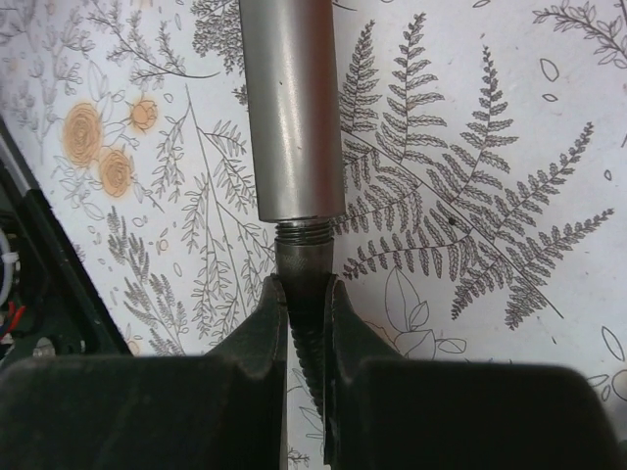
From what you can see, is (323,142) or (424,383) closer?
(424,383)

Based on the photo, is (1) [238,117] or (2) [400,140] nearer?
(2) [400,140]

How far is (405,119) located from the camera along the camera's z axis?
148mm

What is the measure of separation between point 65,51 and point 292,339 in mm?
262

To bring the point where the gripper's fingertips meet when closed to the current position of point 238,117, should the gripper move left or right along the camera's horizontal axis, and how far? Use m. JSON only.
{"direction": "left", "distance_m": 0.035}

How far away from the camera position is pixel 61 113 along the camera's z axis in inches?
9.73

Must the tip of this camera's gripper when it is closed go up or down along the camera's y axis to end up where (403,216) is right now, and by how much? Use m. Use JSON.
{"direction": "up", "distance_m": 0.028}

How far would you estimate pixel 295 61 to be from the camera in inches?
4.52

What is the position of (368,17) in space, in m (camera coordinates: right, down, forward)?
(0.022, -0.089, 0.153)

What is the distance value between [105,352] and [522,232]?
24.4 centimetres

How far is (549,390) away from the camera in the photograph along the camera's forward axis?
0.03 m

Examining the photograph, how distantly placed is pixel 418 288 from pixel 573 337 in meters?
0.05

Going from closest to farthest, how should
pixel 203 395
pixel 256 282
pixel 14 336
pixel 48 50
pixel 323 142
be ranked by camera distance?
pixel 203 395, pixel 323 142, pixel 256 282, pixel 48 50, pixel 14 336

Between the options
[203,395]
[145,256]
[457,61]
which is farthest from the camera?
[145,256]

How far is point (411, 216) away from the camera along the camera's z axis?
0.15 meters

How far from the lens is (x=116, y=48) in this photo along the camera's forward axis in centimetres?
22.2

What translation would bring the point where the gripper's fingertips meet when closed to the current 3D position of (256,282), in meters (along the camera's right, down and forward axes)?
(-0.026, 0.001, 0.033)

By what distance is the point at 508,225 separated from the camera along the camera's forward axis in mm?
133

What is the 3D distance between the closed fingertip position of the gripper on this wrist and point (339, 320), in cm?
4.9

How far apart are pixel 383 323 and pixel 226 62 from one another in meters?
0.14

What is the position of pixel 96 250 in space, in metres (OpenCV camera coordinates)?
(-0.134, 0.007, 0.235)

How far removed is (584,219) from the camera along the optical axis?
0.12m

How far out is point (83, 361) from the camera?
0.04 metres

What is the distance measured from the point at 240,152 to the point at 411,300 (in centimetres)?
10.4

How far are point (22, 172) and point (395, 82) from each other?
10.43 inches

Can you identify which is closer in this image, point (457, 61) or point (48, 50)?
point (457, 61)

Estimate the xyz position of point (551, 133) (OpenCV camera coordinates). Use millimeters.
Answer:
(79, -35, 127)
